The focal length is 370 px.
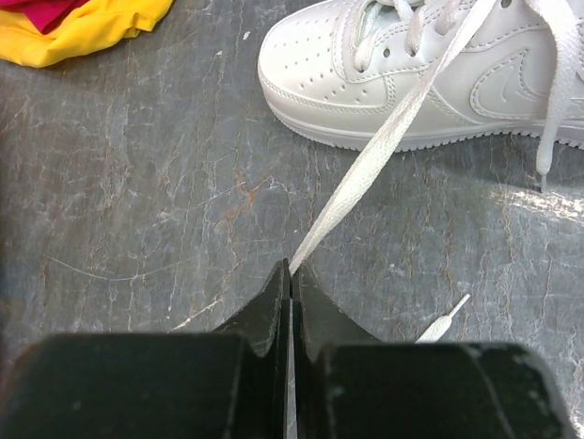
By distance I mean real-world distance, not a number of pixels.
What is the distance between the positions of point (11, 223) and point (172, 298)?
224mm

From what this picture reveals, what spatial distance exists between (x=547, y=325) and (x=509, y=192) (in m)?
0.076

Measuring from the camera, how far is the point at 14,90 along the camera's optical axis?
1.354 feet

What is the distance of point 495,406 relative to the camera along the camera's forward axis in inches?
1.17

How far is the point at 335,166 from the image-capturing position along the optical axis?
256 millimetres

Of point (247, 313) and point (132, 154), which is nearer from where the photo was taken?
point (247, 313)

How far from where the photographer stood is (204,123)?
1.001 ft

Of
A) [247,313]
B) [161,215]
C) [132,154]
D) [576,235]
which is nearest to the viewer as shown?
[247,313]

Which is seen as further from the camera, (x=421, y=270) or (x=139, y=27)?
(x=139, y=27)

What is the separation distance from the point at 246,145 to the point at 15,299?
0.287m

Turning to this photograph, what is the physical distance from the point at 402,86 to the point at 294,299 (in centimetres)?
12.6

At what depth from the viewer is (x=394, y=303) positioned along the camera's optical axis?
22.8 centimetres

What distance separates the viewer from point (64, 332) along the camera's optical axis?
0.334 meters

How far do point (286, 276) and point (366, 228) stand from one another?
0.414 ft

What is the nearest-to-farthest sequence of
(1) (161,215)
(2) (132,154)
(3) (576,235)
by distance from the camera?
(3) (576,235), (1) (161,215), (2) (132,154)

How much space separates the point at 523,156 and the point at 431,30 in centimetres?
10.3

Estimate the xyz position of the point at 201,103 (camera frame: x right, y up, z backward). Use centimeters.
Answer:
(-7.5, 9.7, -30.9)

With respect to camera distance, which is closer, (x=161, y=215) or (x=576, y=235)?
(x=576, y=235)

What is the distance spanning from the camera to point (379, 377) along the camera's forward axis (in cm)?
3.1

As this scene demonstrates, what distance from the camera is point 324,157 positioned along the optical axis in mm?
260

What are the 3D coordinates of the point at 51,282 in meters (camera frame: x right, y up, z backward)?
(-0.229, -0.059, -0.349)

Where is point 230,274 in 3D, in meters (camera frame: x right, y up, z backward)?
(-0.046, -0.041, -0.276)

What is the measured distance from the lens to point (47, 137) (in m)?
0.381
